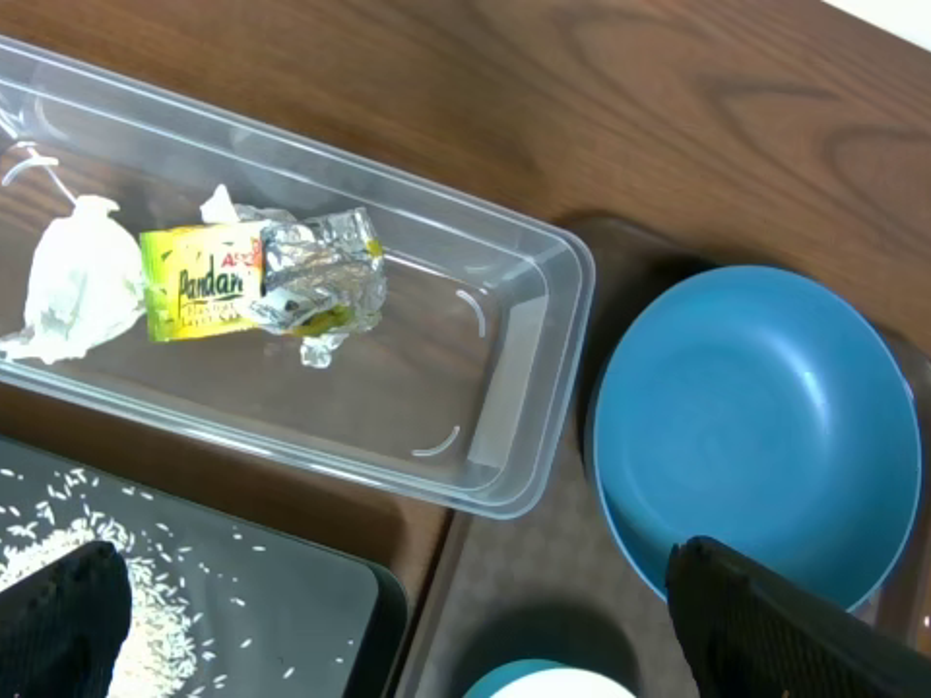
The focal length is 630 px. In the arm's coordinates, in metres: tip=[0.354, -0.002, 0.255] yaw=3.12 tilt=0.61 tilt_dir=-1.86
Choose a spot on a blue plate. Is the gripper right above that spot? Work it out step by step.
Blue plate: pixel (753, 435)
Where the gripper would land: (306, 469)
Error right in the image ≈ 0.278 m
Error up in the image ≈ 0.020 m
Image right, in the arm's axes = (cos(yaw), sin(yaw)) = (cos(3.12), sin(3.12)) = (-1.000, 0.022)
Image up, in the arm's axes = (-sin(yaw), cos(yaw)) = (-0.022, -1.000)
Move = error right × image right + error up × image up = 0.278 × (-1.000, 0.022) + 0.020 × (-0.022, -1.000) = (-0.278, -0.014) m
New position = tip + move = (0.354, -0.002) + (-0.278, -0.014) = (0.076, -0.016) m
Distance to move = √((-0.278)² + (-0.014)²) = 0.278 m
Lined up (within 0.02 m)? 0.278 ≥ 0.02, so no
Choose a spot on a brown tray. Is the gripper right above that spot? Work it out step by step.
Brown tray: pixel (538, 594)
Where the gripper would land: (306, 469)
Error right in the image ≈ 0.135 m
Error up in the image ≈ -0.072 m
Image right, in the arm's axes = (cos(yaw), sin(yaw)) = (cos(3.12), sin(3.12)) = (-1.000, 0.022)
Image up, in the arm's axes = (-sin(yaw), cos(yaw)) = (-0.022, -1.000)
Move = error right × image right + error up × image up = 0.135 × (-1.000, 0.022) + (-0.072) × (-0.022, -1.000) = (-0.133, 0.075) m
New position = tip + move = (0.354, -0.002) + (-0.133, 0.075) = (0.221, 0.073) m
Distance to move = √((-0.133)² + 0.075²) = 0.153 m
Lined up (within 0.02 m)? 0.153 ≥ 0.02, so no
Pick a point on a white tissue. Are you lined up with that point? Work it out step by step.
White tissue: pixel (86, 280)
Where the gripper would land: (306, 469)
Error right in the image ≈ -0.111 m
Error up in the image ≈ 0.094 m
Image right, in the arm's axes = (cos(yaw), sin(yaw)) = (cos(3.12), sin(3.12)) = (-1.000, 0.022)
Image up, in the arm's axes = (-sin(yaw), cos(yaw)) = (-0.022, -1.000)
Move = error right × image right + error up × image up = -0.111 × (-1.000, 0.022) + 0.094 × (-0.022, -1.000) = (0.109, -0.096) m
New position = tip + move = (0.354, -0.002) + (0.109, -0.096) = (0.463, -0.098) m
Distance to move = √(0.109² + (-0.096)²) = 0.145 m
Lined up (within 0.02 m)? 0.145 ≥ 0.02, so no
